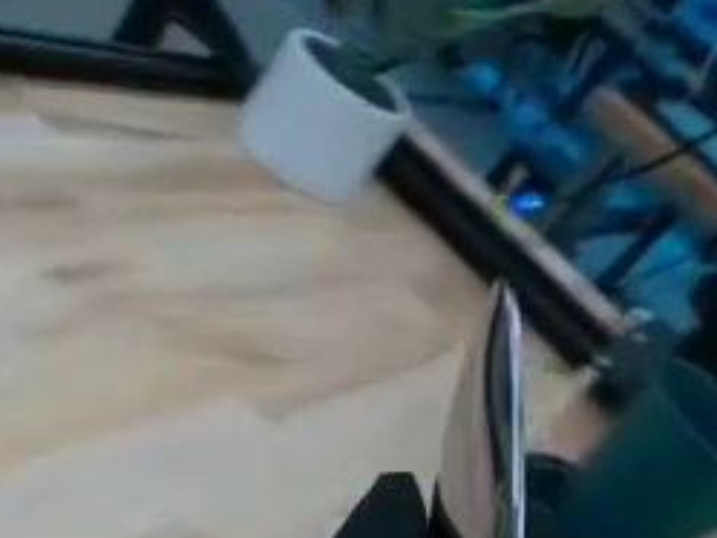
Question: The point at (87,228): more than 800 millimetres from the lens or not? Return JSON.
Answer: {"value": false}

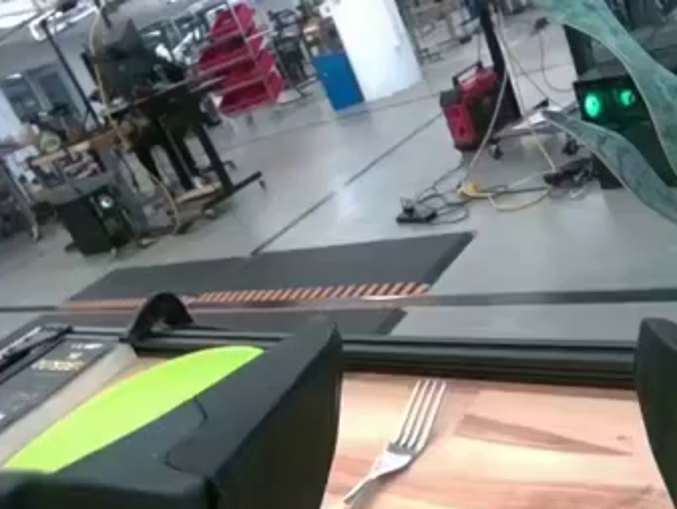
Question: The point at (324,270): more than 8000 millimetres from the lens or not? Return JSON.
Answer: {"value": false}

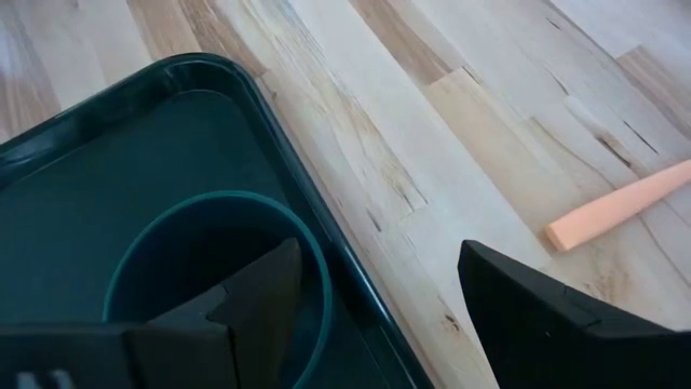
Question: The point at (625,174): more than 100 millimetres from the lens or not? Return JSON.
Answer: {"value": true}

